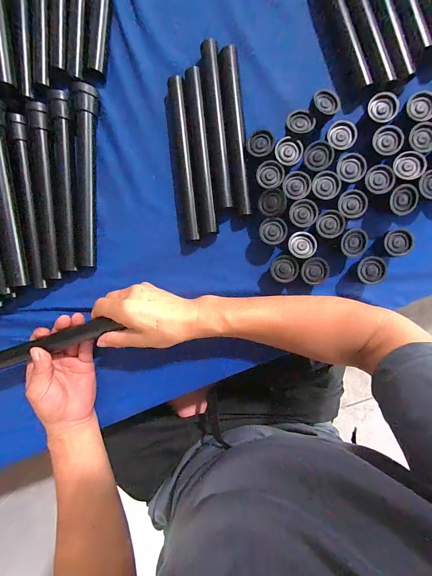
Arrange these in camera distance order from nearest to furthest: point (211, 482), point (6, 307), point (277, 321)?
point (277, 321) < point (211, 482) < point (6, 307)

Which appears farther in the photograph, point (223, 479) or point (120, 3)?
point (120, 3)

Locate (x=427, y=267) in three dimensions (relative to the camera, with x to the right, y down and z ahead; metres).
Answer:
(0.290, -0.028, 0.342)

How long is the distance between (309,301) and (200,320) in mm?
132

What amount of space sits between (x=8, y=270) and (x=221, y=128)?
0.356m

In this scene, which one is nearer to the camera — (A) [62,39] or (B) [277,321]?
(B) [277,321]

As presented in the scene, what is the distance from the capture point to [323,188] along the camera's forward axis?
1.044ft

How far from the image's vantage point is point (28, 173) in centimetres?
35.7

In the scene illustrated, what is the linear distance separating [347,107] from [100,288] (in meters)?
0.432

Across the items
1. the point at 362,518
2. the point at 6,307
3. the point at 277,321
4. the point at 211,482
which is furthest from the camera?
the point at 6,307

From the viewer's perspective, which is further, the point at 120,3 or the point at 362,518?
the point at 120,3

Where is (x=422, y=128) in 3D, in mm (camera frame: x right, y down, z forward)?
(250, -193, 302)

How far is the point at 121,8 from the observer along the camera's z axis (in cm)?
35.5

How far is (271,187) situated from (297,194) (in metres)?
0.034

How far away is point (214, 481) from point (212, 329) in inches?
8.10

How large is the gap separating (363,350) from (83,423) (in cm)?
37.8

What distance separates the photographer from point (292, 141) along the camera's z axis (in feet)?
1.039

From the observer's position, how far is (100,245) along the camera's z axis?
0.373 m

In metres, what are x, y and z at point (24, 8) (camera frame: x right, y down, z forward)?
(-0.263, -0.384, 0.342)

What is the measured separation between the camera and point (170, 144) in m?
0.359

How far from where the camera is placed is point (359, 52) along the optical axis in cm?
31.3

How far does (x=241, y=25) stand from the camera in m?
0.342

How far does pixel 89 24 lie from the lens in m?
0.345
